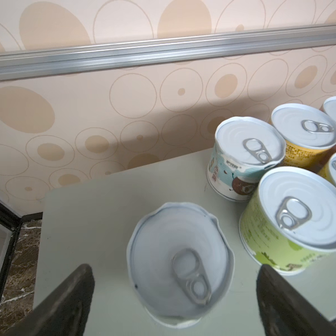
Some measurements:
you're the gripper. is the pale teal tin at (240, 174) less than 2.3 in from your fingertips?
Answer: No
